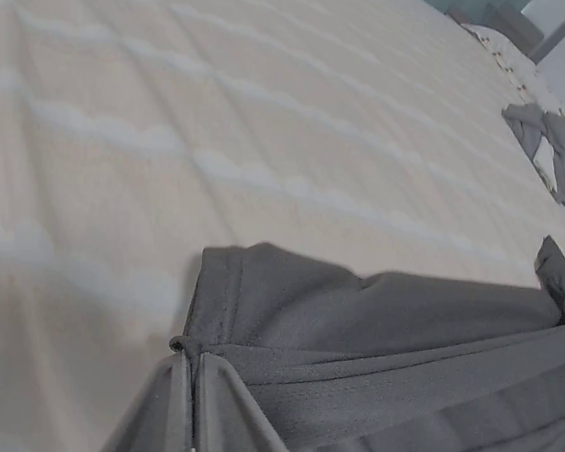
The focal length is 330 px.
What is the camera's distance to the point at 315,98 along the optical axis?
260mm

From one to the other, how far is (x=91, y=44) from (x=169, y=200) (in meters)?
0.123

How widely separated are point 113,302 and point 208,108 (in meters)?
0.130

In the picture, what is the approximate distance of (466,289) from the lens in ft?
0.737

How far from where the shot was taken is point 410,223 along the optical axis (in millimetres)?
247

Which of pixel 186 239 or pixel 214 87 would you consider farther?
pixel 214 87

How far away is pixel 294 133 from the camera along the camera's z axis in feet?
0.729

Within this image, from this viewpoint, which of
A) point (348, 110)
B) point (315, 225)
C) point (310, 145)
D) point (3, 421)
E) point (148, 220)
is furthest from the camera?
point (348, 110)

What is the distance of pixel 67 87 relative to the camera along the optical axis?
141 millimetres

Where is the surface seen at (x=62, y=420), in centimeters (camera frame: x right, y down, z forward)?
(-6.9, 6.9, 8.5)

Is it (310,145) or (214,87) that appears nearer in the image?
(214,87)

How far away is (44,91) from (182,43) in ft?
0.366

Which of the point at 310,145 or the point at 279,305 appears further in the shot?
the point at 310,145

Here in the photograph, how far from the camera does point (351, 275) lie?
172 millimetres

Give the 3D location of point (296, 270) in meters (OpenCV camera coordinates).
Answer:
(0.007, 0.020, 0.151)

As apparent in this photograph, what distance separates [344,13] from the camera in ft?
1.413

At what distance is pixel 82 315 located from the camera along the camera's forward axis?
104mm

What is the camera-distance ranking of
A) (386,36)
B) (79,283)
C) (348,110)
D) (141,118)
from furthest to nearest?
(386,36), (348,110), (141,118), (79,283)

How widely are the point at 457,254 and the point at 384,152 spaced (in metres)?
0.102

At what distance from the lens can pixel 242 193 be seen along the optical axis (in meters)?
0.173

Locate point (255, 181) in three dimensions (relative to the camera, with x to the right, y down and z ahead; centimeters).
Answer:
(-1.5, -2.5, 18.2)

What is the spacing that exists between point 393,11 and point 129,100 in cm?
70.7

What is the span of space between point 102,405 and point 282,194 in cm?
13.8
